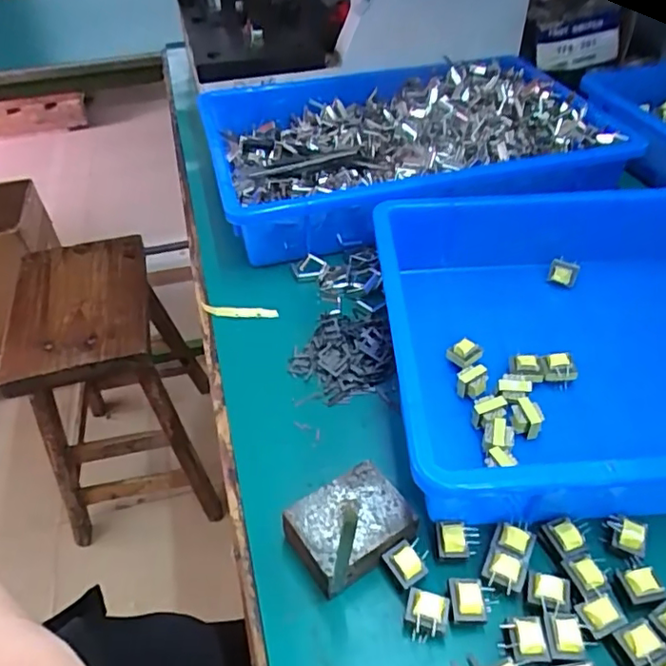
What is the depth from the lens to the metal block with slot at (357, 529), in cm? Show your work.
Edge pixels: (300, 560), (398, 489)
True span across the line of sight ≈ 6.2 cm
Span in the image = √((398 - 300)² + (560 - 489)²) = 121 px
Focal length ≈ 560 px
Depth = focal length · true span / span in the image = 560 · 6.2 / 121 = 28.7 cm
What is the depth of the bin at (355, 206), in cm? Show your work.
Edge pixels: (222, 212), (638, 135)
True span across the line of sight ≈ 40.5 cm
Span in the image = √((638 - 222)² + (212 - 135)²) = 423 px
Depth = focal length · true span / span in the image = 560 · 40.5 / 423 = 53.6 cm
